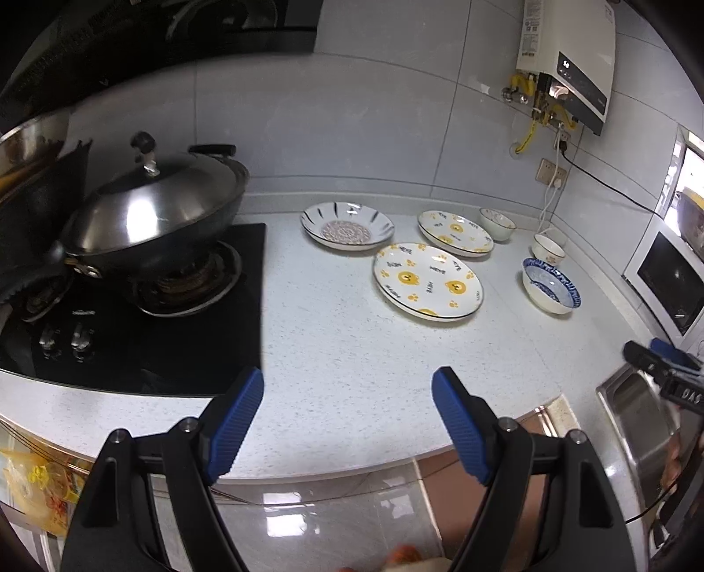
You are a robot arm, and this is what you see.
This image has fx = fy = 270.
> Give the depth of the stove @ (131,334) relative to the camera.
~29.7 cm.
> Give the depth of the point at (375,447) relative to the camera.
~25.2 cm.
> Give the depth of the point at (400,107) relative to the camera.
~49.7 cm.
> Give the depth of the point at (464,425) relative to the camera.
~7.9 cm.
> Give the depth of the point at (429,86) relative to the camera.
~46.4 cm.
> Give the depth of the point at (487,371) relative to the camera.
~34.1 cm.
